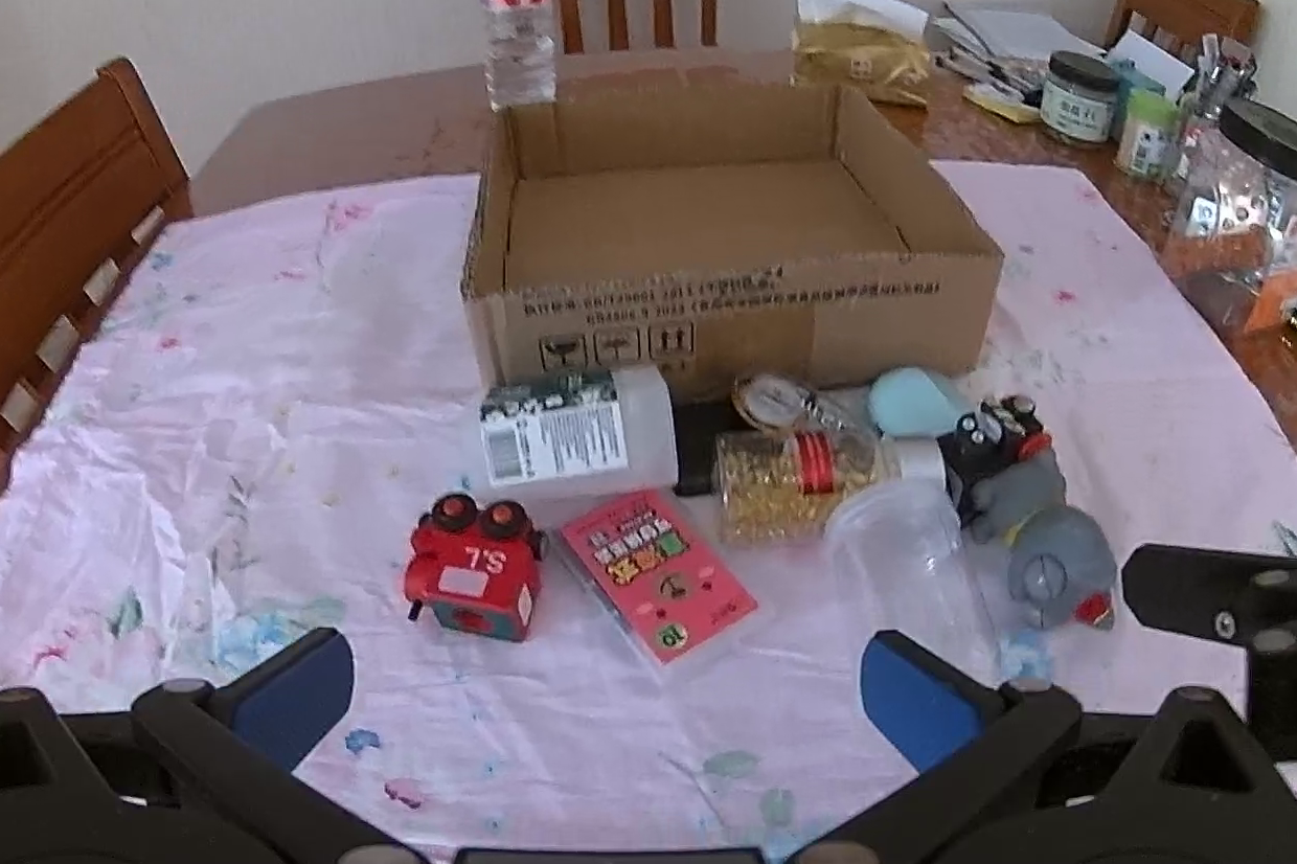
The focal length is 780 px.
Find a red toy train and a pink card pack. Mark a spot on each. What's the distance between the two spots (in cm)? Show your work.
Red toy train: at (474, 568), depth ≈ 28.5 cm
Pink card pack: at (672, 591), depth ≈ 29.4 cm
Difference in the image plane ≈ 7.5 cm
Depth difference = 29.4 - 28.5 = 0.9 cm
Straight-line distance = √(difference in the image plane² + depth difference²) = √(7.5² + 0.9²) = 7.6 cm
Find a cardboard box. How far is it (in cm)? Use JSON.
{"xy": [712, 232], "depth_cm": 46.1}
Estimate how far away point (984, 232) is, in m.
0.336
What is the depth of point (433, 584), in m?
0.281
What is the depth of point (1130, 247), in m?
0.465
